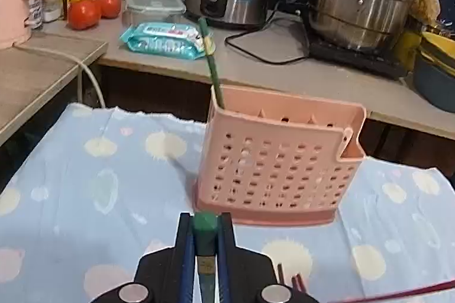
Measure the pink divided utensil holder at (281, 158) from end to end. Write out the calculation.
Real size ≈ 15.9 cm
Endpoints: (272, 225), (291, 95)
Size in the image = sqrt((291 - 272)^2 + (225 - 95)^2) = 131 px
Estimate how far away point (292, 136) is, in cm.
36.1
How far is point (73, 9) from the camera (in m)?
0.829
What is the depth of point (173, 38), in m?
0.762
